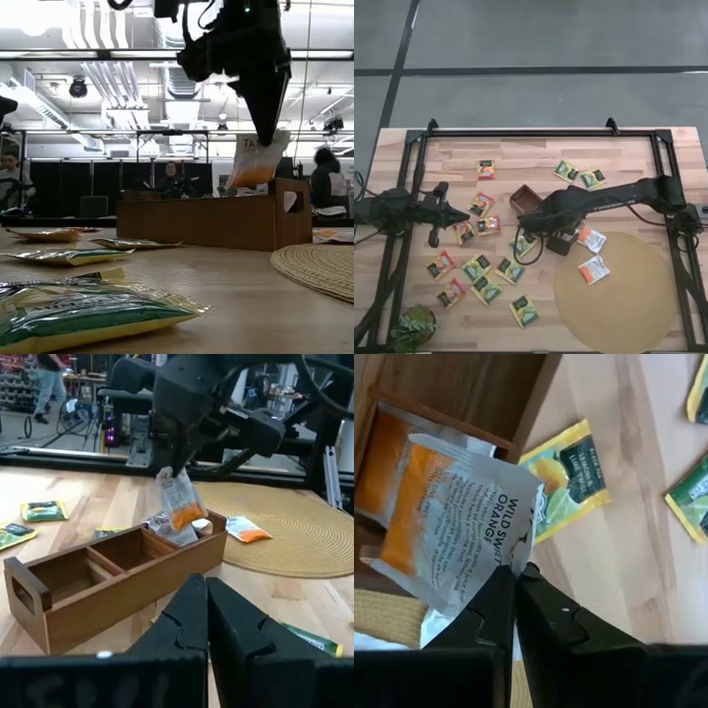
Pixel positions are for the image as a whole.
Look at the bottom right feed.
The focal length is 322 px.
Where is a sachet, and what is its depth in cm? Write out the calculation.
Pixel: (452, 512)
Edges: (435, 609), (481, 454)
Span in the image = √((481 − 435)² + (609 − 454)²) = 162 px
True span ≈ 6.2 cm
Depth = focal length × true span ÷ span in the image = 322 × 6.2 ÷ 162 = 12.3 cm
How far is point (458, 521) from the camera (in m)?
0.12
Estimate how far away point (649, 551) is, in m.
0.28
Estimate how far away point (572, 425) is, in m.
0.21
